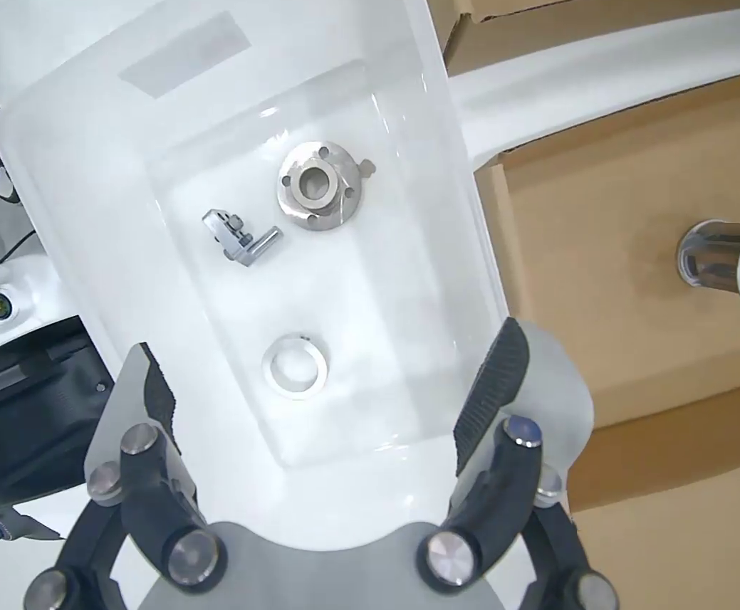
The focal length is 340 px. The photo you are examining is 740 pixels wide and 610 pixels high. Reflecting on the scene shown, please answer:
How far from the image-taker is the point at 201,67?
0.698 ft

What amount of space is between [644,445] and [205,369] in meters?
0.332

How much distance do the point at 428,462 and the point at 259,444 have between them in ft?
0.468

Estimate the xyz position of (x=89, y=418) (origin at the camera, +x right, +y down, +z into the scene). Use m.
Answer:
(-0.513, 0.209, 0.575)

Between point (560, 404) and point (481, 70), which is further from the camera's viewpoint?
point (481, 70)

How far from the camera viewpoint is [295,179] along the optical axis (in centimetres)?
23.2

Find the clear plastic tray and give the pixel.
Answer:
(34, 144)

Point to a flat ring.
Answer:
(294, 366)

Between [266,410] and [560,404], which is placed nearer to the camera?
[560,404]

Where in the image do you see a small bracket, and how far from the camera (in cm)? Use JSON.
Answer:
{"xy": [241, 238], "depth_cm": 23.8}

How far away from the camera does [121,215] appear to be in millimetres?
236

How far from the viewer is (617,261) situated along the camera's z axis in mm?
251

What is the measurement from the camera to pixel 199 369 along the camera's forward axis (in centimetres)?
26.8

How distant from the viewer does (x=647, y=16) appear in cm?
20.8

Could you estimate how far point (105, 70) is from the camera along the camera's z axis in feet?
0.694

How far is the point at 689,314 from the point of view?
0.259m

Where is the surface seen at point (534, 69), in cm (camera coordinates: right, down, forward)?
(10.6, -15.2, 22.3)

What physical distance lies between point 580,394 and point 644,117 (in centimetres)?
24.3

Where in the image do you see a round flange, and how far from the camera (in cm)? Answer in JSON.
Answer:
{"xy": [317, 186], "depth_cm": 23.6}

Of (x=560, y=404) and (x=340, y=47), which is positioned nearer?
(x=560, y=404)

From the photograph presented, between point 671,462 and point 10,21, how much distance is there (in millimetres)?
556
